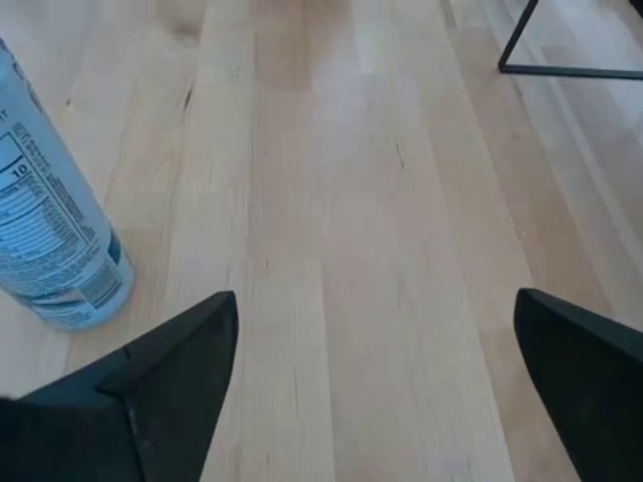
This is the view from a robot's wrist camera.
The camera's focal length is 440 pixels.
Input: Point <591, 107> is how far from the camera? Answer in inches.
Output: ~15.3 in
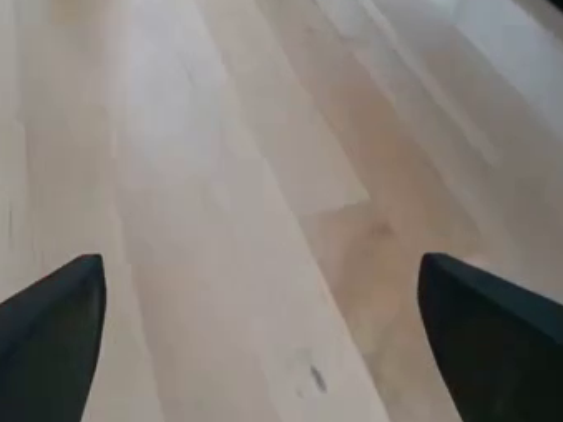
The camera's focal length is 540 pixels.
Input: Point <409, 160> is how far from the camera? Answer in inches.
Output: ~13.3 in
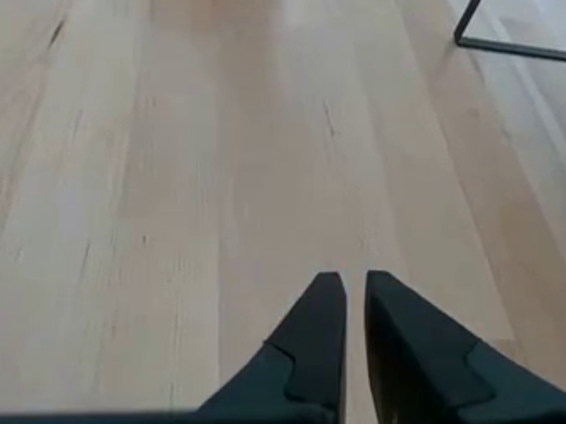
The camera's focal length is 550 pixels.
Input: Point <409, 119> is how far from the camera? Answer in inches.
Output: ~13.8 in
